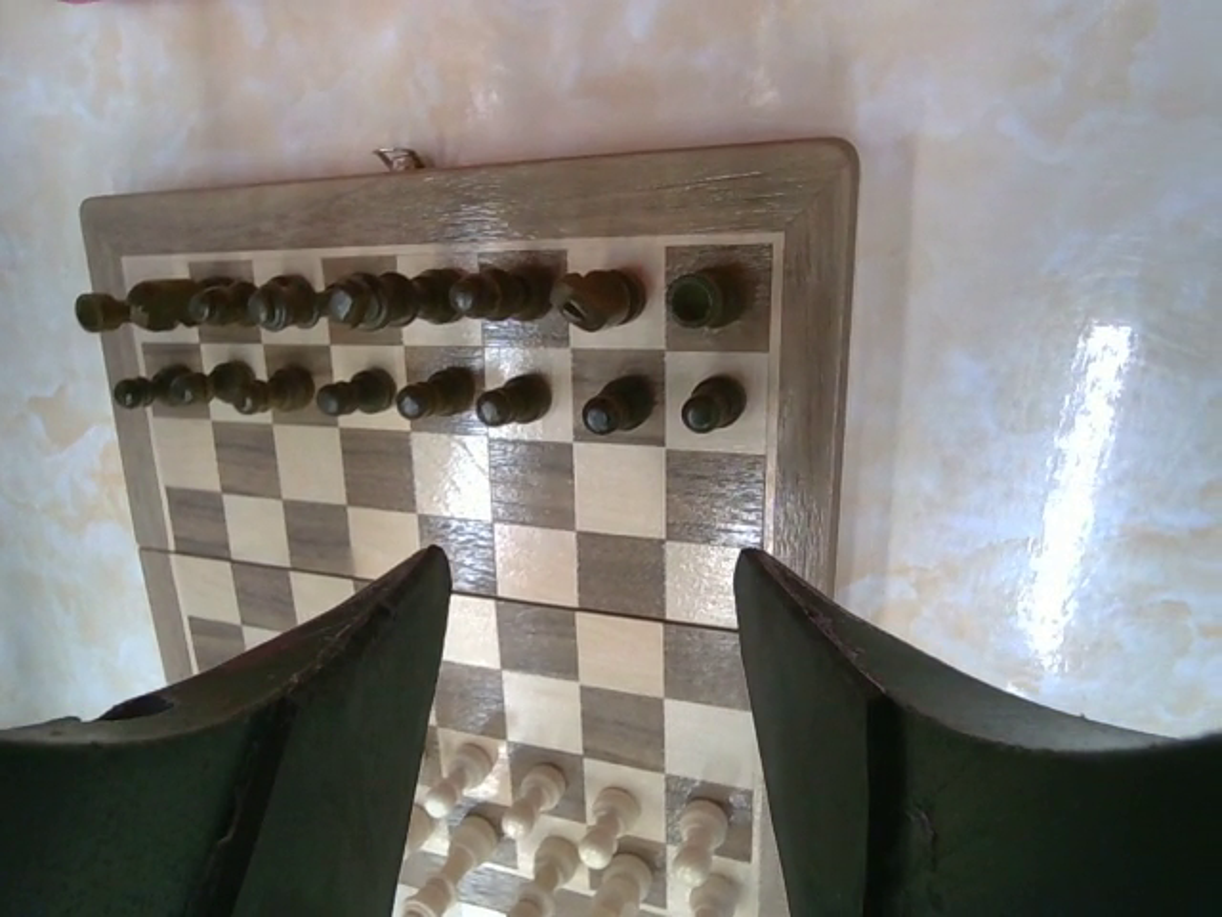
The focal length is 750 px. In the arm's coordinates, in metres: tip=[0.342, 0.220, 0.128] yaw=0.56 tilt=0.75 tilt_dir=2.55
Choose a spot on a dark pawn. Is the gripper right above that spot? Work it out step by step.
Dark pawn: at (715, 405)
Going straight down, the gripper lands at: (694, 477)
Gap right in the image ≈ 0.011 m
Gap up in the image ≈ 0.025 m
Image right, in the arm's axes = (cos(yaw), sin(yaw)) = (cos(0.56), sin(0.56)) = (0.847, 0.531)
Image up, in the arm's axes = (-sin(yaw), cos(yaw)) = (-0.531, 0.847)
Move = gap right · image right + gap up · image up = 0.011 · (0.847, 0.531) + 0.025 · (-0.531, 0.847) = (-0.004, 0.027) m
New position = tip + move = (0.342, 0.220) + (-0.004, 0.027) = (0.338, 0.247) m
Distance to move = √((-0.004)² + 0.027²) = 0.027 m
Lined up (within 0.02 m)? 0.027 ≥ 0.02, so no
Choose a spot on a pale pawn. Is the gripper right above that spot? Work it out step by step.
Pale pawn: at (617, 810)
Going straight down, the gripper lands at: (694, 477)
Gap right in the image ≈ -0.024 m
Gap up in the image ≈ -0.125 m
Image right, in the arm's axes = (cos(yaw), sin(yaw)) = (cos(0.56), sin(0.56)) = (0.847, 0.531)
Image up, in the arm's axes = (-sin(yaw), cos(yaw)) = (-0.531, 0.847)
Move = gap right · image right + gap up · image up = -0.024 · (0.847, 0.531) + (-0.125) · (-0.531, 0.847) = (0.046, -0.119) m
New position = tip + move = (0.342, 0.220) + (0.046, -0.119) = (0.388, 0.101) m
Distance to move = √(0.046² + (-0.119)²) = 0.128 m
Lined up (within 0.02 m)? 0.128 ≥ 0.02, so no
